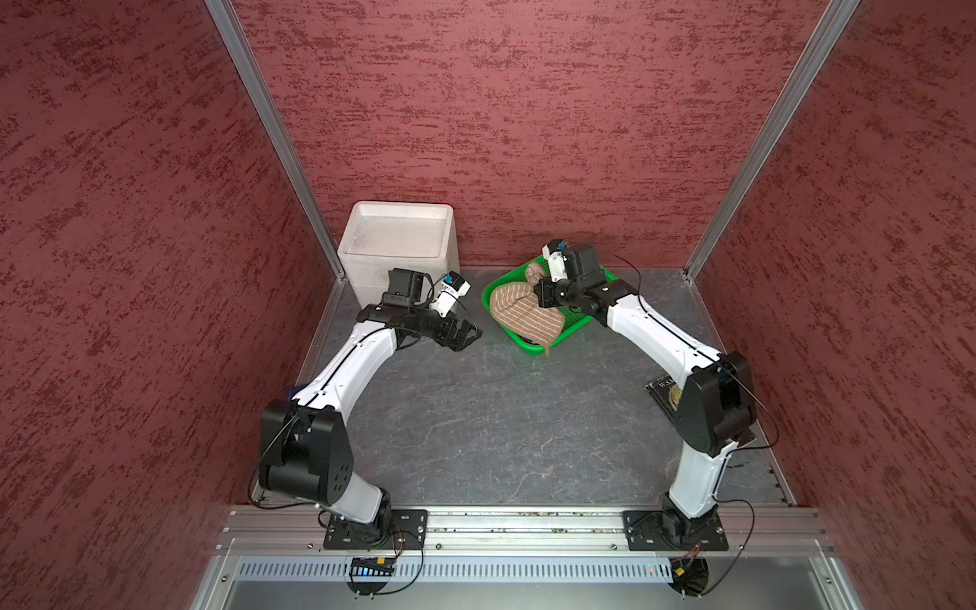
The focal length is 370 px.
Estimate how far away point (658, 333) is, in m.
0.562
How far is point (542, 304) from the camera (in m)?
0.800
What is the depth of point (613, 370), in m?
1.001
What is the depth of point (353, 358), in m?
0.526
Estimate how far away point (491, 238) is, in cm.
117.4
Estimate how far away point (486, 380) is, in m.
0.977
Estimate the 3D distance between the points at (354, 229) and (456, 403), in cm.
53.5
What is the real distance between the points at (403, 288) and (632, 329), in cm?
40.6
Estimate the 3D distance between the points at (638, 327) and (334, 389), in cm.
45.6
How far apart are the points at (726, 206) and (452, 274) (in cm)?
82.8
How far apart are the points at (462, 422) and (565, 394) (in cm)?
27.1
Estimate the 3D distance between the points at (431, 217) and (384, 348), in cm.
53.4
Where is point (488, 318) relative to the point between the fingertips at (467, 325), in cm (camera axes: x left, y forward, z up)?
-4.6, 5.8, 1.3
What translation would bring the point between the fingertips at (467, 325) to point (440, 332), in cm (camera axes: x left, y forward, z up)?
4.8, -8.9, -0.9
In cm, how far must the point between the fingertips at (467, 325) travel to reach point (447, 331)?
10.8
